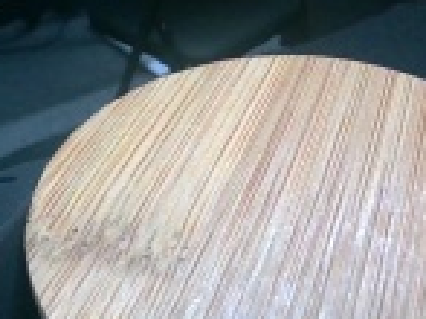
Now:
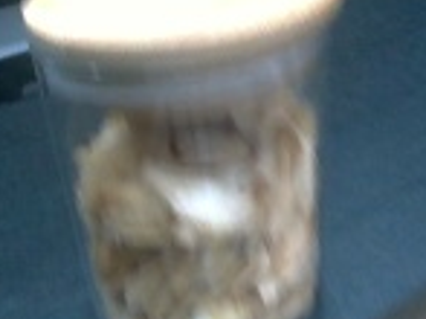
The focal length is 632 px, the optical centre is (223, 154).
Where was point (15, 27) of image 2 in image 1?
out of view
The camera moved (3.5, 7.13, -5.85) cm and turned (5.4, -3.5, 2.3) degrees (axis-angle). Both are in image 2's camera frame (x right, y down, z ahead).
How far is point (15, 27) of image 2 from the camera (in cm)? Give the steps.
In image 1: out of view, so can't triangulate
Estimated depth ≈ 190.5 cm
